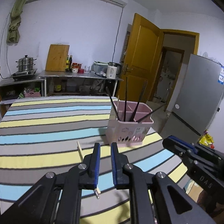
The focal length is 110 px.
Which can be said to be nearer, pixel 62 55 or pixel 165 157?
pixel 165 157

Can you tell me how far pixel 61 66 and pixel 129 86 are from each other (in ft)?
3.85

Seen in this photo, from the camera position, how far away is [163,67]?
125.03 inches

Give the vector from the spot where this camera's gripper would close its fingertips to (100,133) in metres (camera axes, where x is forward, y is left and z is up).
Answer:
(0.289, 0.037, -0.042)

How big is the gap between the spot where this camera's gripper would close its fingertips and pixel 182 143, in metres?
0.12

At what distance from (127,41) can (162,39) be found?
0.75 metres

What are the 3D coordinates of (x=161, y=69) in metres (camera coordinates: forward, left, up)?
(3.143, -1.725, 1.465)

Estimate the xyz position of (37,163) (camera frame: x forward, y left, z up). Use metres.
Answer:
(0.220, 0.213, -0.146)

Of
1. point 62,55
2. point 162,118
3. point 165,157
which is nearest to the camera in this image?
point 165,157

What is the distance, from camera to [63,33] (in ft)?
3.83

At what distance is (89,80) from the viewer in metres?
1.68

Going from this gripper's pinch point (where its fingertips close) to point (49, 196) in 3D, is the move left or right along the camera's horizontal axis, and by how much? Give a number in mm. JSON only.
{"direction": "left", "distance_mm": 29}

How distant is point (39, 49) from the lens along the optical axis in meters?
1.11

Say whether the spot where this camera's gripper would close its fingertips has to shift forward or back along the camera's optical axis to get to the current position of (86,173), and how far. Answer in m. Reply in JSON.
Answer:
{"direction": "back", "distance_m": 0.058}

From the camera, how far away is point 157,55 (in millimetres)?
1748

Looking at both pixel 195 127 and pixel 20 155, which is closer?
pixel 20 155

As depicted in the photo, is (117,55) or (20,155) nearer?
(20,155)

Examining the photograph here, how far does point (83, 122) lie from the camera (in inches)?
17.58

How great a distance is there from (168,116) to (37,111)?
2883 mm

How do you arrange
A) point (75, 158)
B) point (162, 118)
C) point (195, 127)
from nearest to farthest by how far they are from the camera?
point (75, 158)
point (195, 127)
point (162, 118)

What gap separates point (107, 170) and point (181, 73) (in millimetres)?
3107

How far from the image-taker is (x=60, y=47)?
4.075ft

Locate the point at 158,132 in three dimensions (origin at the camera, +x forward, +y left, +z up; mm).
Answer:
(1841, -891, -372)

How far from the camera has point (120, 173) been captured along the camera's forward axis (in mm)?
71

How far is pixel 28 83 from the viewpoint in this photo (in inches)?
39.83

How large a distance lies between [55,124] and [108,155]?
0.25m

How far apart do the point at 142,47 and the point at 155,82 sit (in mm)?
1974
